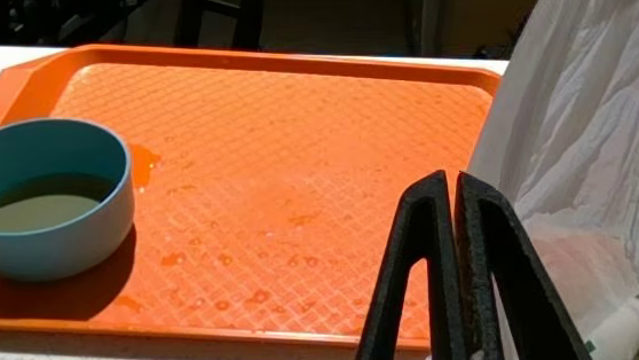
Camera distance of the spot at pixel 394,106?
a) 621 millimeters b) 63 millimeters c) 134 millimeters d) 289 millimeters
a) 621 millimeters
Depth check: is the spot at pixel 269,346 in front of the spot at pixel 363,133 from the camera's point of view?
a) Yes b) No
a) Yes
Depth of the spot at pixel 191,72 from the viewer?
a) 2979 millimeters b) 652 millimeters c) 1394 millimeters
b) 652 millimeters
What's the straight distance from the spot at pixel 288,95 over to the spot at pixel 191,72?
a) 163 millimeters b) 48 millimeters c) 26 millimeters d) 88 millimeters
d) 88 millimeters
